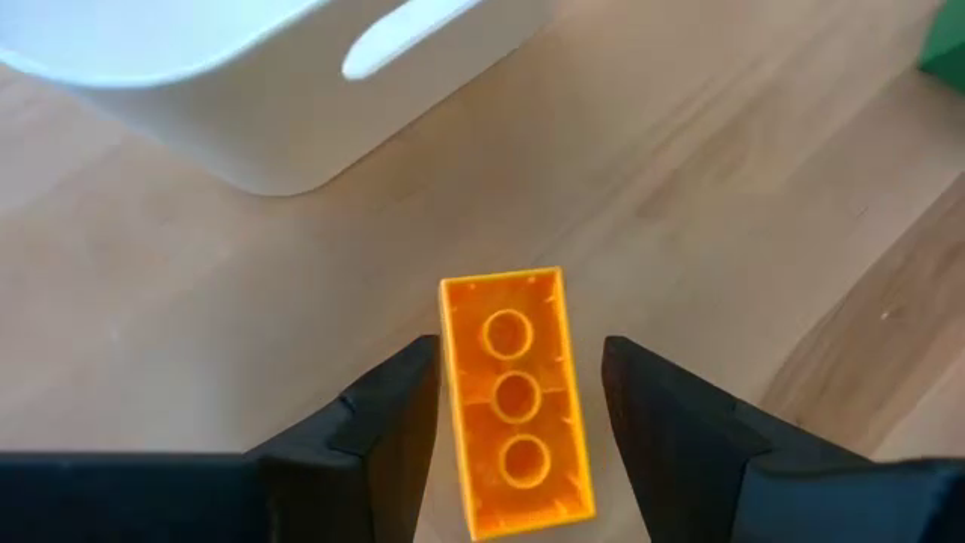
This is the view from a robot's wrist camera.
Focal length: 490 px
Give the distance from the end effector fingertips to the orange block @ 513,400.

Roughly 0.010 m

